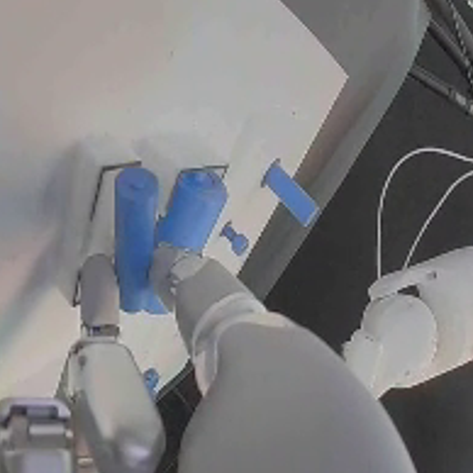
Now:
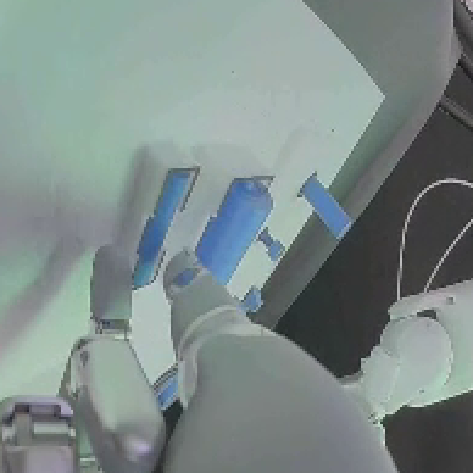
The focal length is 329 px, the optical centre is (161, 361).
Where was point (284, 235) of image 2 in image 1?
[248, 228]
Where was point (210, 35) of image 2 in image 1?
[132, 21]
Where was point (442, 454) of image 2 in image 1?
[432, 427]
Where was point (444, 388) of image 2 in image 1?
[431, 367]
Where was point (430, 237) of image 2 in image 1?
[405, 212]
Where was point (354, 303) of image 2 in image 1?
[333, 286]
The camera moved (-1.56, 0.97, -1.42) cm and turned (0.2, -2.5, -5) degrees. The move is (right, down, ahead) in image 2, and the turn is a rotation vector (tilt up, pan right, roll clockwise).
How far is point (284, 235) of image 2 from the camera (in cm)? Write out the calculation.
In image 1: (248, 228)
Lens distortion: too large to triangulate
Depth: about 30.6 cm
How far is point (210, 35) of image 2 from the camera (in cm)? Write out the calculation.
In image 1: (132, 21)
Lens distortion: too large to triangulate
Depth: about 9.4 cm
